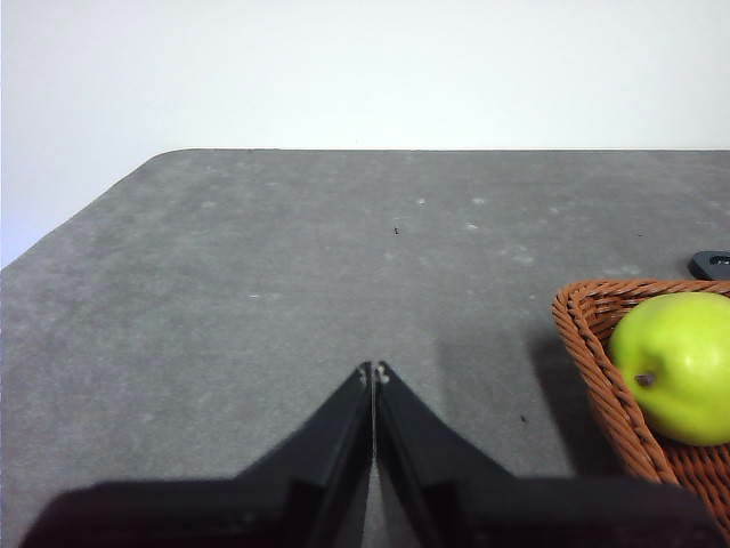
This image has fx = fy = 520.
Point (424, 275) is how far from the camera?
0.440 meters
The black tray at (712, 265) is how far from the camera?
0.440 meters
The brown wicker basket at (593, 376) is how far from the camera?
0.232 meters
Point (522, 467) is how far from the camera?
0.268 meters
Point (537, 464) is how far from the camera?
0.270 meters
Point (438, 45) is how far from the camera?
0.688 meters
